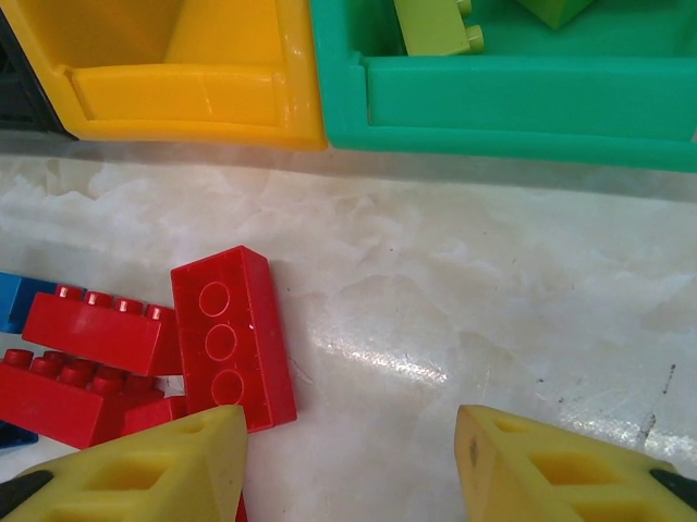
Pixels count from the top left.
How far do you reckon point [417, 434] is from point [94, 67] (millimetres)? About 196 mm.
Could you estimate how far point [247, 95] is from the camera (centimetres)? About 14.8 cm.
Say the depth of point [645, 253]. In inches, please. About 5.4 in.
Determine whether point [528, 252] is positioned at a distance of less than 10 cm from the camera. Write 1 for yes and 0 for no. 0
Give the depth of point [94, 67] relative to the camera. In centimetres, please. About 18.0 cm.
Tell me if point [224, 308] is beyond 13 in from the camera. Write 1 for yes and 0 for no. 0
